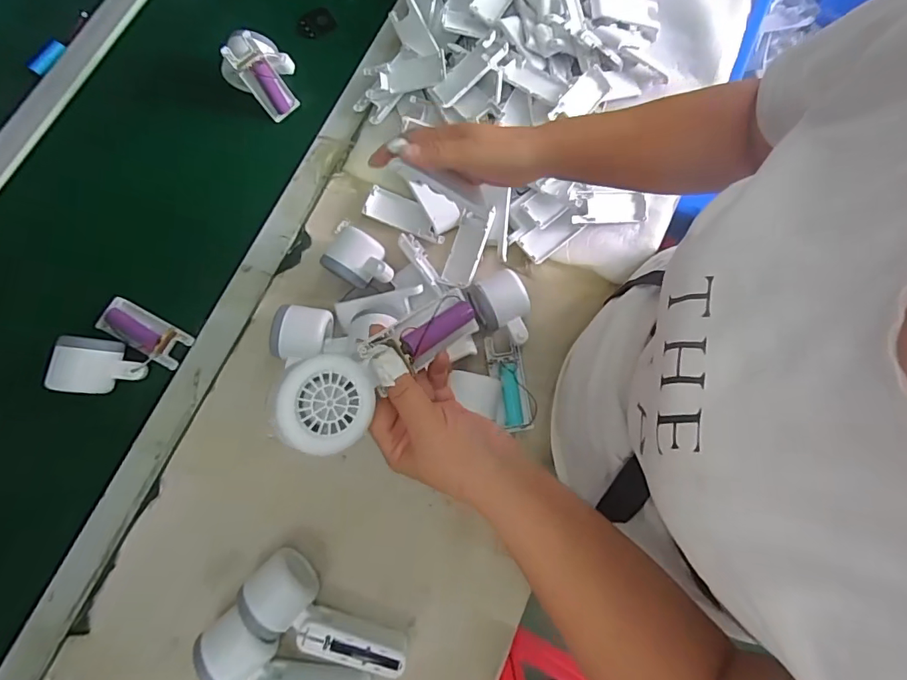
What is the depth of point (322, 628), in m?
0.450
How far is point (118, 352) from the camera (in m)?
0.498
